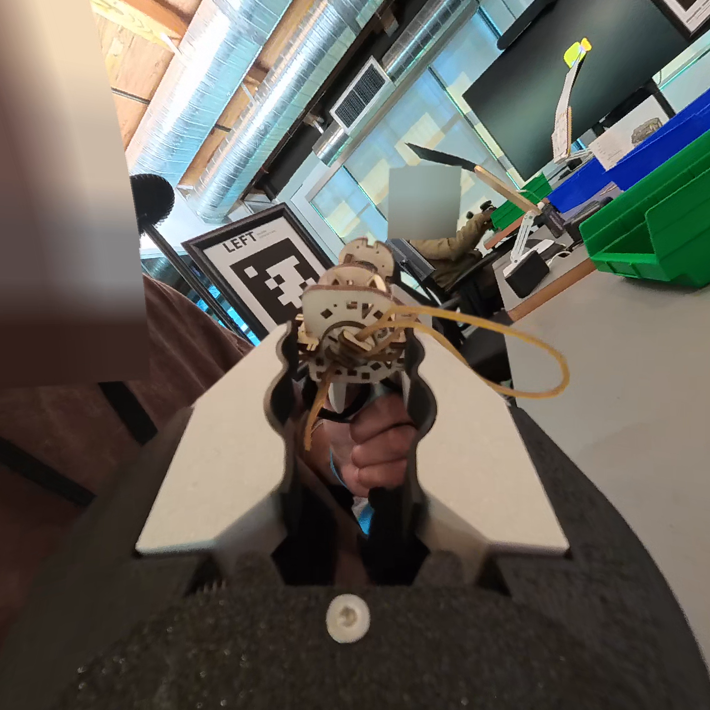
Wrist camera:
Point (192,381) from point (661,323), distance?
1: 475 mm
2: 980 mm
1: 475 mm
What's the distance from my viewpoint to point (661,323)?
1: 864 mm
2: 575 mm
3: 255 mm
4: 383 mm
4: 383 mm
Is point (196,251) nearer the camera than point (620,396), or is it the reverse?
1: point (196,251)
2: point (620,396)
2: point (620,396)
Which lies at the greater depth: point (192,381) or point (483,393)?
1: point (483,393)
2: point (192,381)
2: point (192,381)
